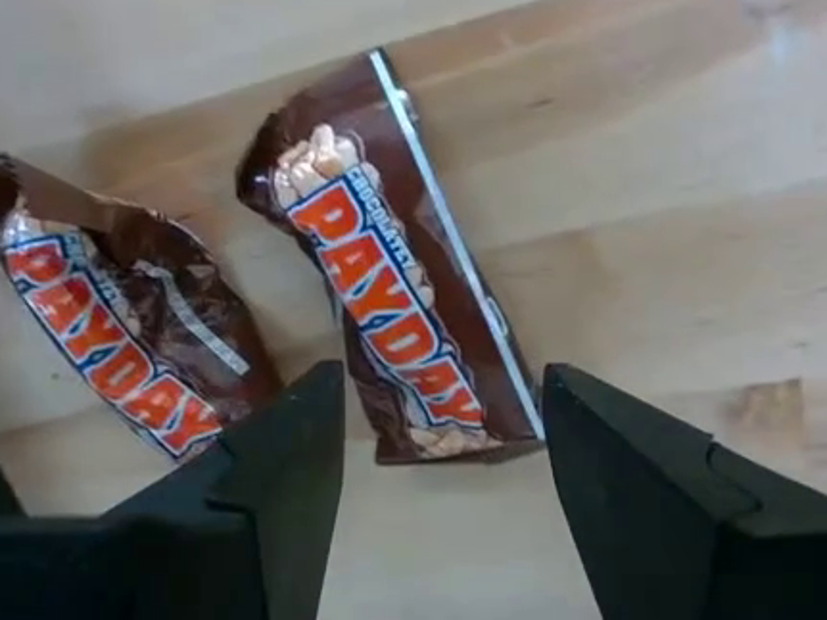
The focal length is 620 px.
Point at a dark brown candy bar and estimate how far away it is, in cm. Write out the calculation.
Pixel: (334, 169)
Opposite edges: (299, 94), (459, 456)
Span in the image = √((459 − 299)² + (456 − 94)²) = 396 px
Actual span ≈ 8.2 cm
Distance from the camera = focal length × actual span ÷ span in the image = 620 × 8.2 ÷ 396 = 12.8 cm
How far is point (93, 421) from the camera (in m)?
0.174
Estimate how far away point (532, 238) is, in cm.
13.5
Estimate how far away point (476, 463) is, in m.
0.158
